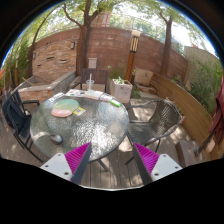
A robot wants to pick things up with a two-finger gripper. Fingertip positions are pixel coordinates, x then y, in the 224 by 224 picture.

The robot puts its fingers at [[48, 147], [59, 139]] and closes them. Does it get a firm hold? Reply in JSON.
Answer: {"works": false, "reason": "finger_hits_object"}

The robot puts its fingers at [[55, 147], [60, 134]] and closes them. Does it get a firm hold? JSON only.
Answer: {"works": true}

